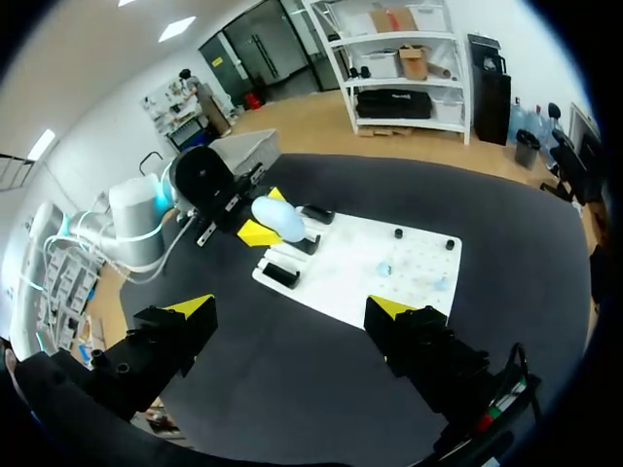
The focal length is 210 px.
distance camera the point at (440, 285)
No need to be exact. Say it as you would aloud.
Answer: twenty-one centimetres
Order the point at (365, 276) and the point at (274, 125) by distance to the camera: which is closest?
Answer: the point at (365, 276)
How far does the point at (287, 251) lie from the point of view of this shot? No need to be exact. Say it as you would aloud.
Answer: thirty-four centimetres
From where this photo was taken, how far away is the point at (300, 297)? No need to be exact. Say it as you would aloud.
Answer: twenty-eight centimetres
